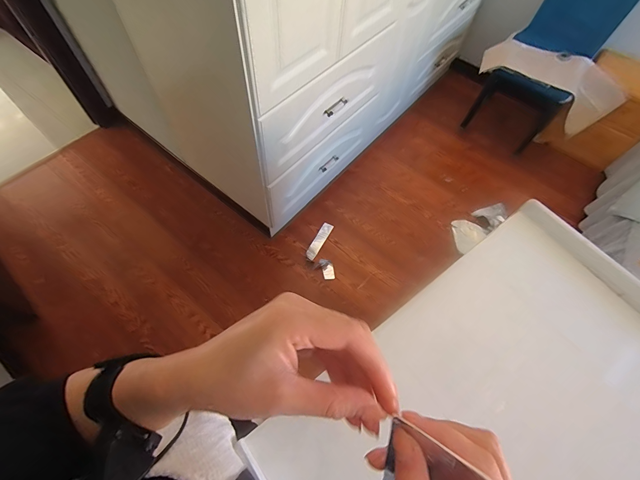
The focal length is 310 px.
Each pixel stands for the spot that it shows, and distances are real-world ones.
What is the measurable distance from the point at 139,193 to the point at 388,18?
4.754 ft

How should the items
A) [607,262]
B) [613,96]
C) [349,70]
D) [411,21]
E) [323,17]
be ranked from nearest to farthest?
[607,262], [323,17], [349,70], [411,21], [613,96]

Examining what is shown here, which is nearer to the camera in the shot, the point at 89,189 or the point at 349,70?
the point at 349,70

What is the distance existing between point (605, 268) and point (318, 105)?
3.131ft

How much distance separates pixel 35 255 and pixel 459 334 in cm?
173.5

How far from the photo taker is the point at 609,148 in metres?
1.71

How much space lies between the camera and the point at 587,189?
1724 millimetres

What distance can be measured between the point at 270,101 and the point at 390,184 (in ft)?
3.23

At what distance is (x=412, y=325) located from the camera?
2.086 ft

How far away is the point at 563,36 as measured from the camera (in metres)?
1.67

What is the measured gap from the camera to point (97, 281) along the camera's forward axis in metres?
1.42

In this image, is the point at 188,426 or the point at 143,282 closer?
the point at 188,426

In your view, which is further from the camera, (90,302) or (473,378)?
(90,302)

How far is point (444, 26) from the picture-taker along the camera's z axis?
5.290ft

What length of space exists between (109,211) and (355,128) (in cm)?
131.9

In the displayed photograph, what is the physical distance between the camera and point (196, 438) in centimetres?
40.8

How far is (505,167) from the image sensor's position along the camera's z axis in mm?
1808

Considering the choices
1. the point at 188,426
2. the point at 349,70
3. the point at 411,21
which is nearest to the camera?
the point at 188,426

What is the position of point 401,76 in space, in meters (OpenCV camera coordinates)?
(0.415, -0.839, 1.586)

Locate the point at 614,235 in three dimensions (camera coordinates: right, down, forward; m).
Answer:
(1.214, -0.018, 1.276)

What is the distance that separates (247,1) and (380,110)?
1078 mm

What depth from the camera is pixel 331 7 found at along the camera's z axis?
88.3 centimetres

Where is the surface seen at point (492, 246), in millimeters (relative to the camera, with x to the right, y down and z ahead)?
(399, 14, 716)
